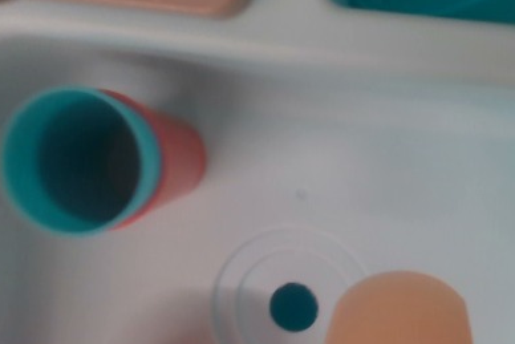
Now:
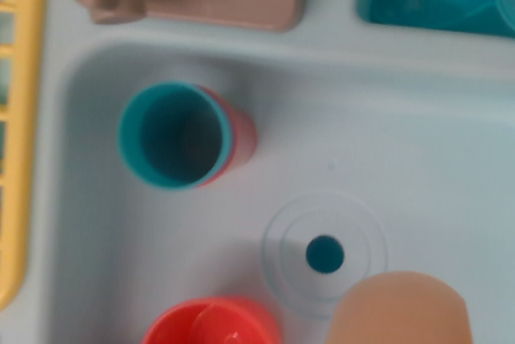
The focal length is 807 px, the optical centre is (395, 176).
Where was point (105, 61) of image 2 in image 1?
out of view
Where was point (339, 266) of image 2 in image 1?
[311, 322]
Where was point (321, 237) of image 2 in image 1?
[289, 285]
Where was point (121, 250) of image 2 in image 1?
[28, 304]
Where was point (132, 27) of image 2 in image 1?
[20, 12]
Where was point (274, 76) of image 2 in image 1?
[225, 79]
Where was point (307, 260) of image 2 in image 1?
[271, 315]
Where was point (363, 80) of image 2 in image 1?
[339, 85]
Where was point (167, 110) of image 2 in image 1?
[79, 125]
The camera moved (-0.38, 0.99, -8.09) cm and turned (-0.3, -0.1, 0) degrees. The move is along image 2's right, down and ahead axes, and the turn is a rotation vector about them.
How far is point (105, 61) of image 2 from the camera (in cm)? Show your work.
In image 1: out of view, so can't triangulate
Depth: about 32.2 cm
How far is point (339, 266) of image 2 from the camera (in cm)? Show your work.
In image 1: (311, 322)
Lens distortion: small
With the camera's turn undone = (311, 322) rotated by (0.3, 0.1, 0) degrees = (313, 318)
Parallax in y = 318 - 266 = 52 px
Pixels from centre = 318 - 176 = 142 px
Depth = (focal length * move down - pixels from centre * move ahead) / parallax = (807 * 0.99 - 142 * (-8.09)) / 52 = (798.93 - (-1148.78)) / 52 = 1947.71 / 52 = 37.5 cm
